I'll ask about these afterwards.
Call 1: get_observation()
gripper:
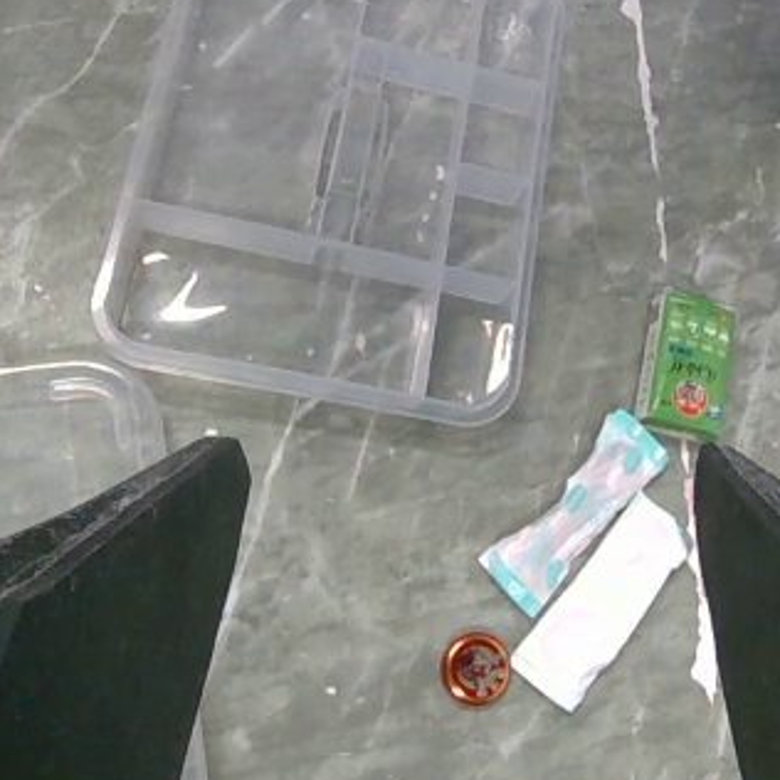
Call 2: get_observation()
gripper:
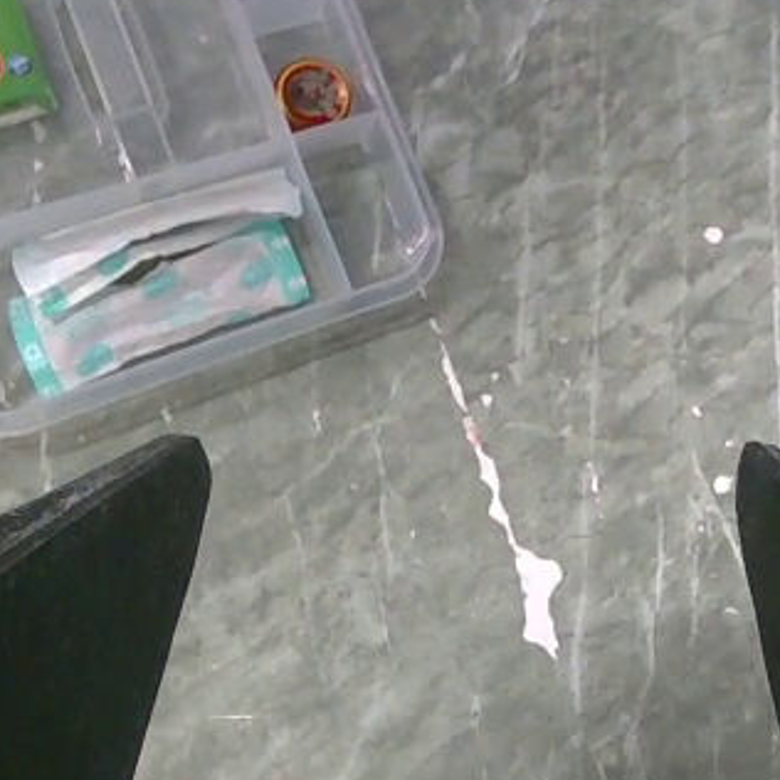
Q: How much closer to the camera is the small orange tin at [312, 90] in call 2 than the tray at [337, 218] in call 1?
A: 64 mm
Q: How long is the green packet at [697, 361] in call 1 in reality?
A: 60 mm
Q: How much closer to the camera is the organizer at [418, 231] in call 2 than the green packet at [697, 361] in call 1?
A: 61 mm
